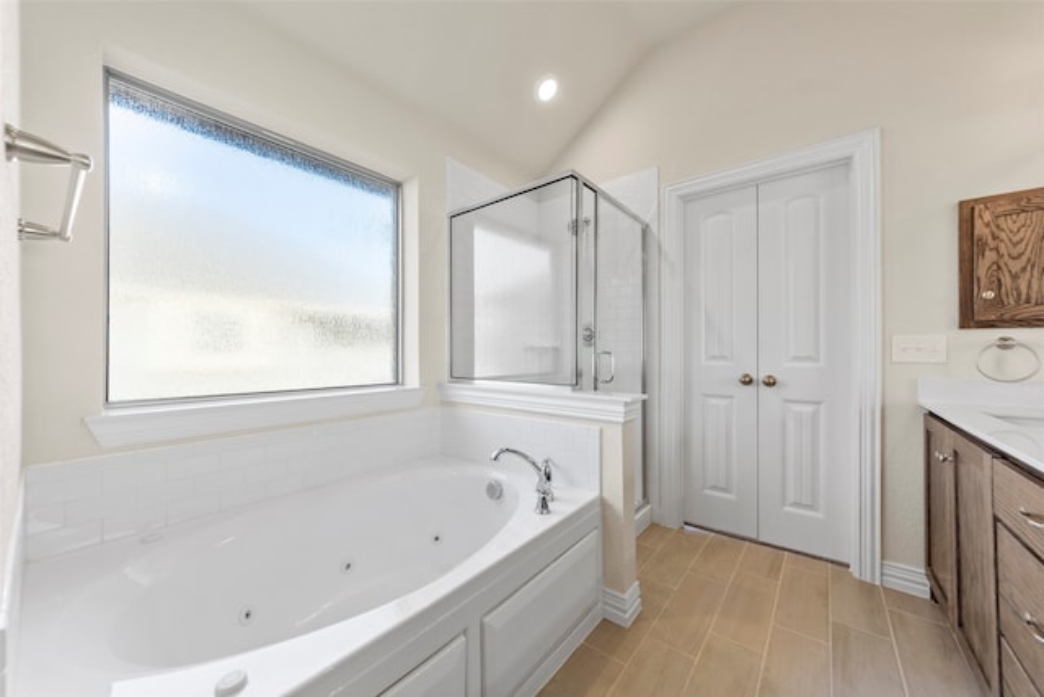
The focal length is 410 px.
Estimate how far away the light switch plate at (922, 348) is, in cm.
174.5
